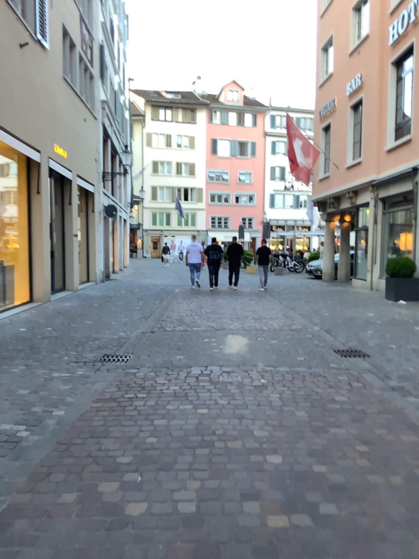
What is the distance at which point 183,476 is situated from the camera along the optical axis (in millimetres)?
2504

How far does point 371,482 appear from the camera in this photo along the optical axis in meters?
2.44

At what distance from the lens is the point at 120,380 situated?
4.32 metres

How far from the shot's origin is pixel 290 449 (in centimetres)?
282

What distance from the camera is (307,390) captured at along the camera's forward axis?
157 inches

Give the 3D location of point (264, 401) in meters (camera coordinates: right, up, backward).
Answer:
(0.44, -1.03, -3.70)

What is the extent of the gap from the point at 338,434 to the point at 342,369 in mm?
1649

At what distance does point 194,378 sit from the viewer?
172 inches

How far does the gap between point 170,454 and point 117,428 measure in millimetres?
593

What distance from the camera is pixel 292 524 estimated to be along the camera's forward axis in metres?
2.06

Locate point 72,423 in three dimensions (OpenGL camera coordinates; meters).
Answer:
(-0.98, -1.08, -3.32)

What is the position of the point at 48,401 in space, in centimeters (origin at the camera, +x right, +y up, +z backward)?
(-132, -105, -378)

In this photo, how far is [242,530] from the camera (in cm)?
201

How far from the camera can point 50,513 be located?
2.19m

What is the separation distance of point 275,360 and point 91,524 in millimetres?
3148
